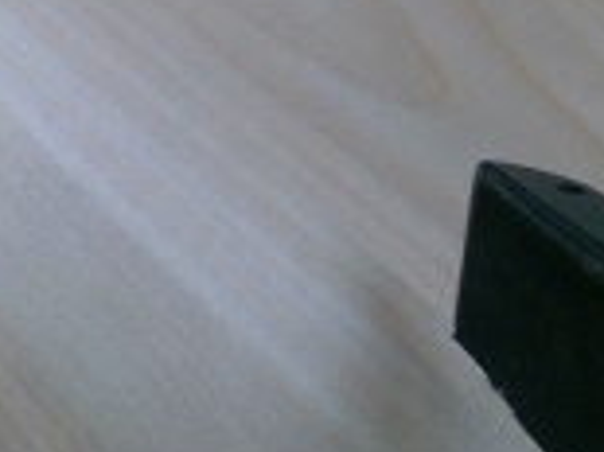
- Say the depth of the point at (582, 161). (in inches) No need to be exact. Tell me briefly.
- In camera coordinates, the point at (582, 161) has a depth of 6in.
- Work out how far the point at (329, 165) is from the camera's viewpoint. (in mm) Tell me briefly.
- From where the picture was taken, the point at (329, 165) is about 134mm away.
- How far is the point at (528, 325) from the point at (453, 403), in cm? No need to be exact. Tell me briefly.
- The real-world distance between the point at (528, 325) and the point at (453, 403) is approximately 4cm.
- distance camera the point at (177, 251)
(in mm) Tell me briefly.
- The camera is separated from the point at (177, 251) by 125mm.
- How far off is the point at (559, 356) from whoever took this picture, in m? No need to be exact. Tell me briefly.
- The estimated depth of the point at (559, 356) from the camera is 0.09m.
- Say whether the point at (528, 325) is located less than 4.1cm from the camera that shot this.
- no
